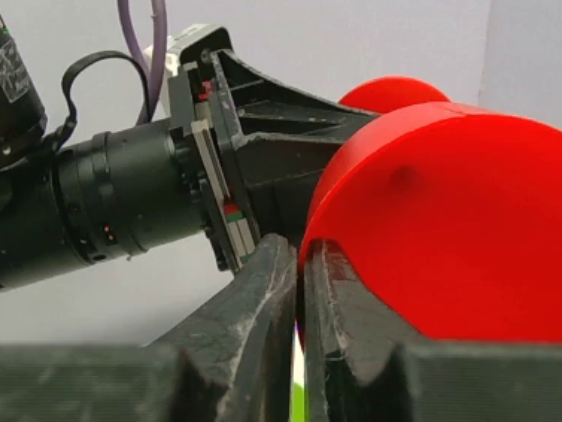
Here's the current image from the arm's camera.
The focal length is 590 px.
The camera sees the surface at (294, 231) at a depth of 25 centimeters.
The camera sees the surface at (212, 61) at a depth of 29 centimeters.
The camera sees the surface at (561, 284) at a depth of 14 centimeters.
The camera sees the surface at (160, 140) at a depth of 26 centimeters.
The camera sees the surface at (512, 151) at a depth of 13 centimeters.
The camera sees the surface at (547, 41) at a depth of 69 centimeters.
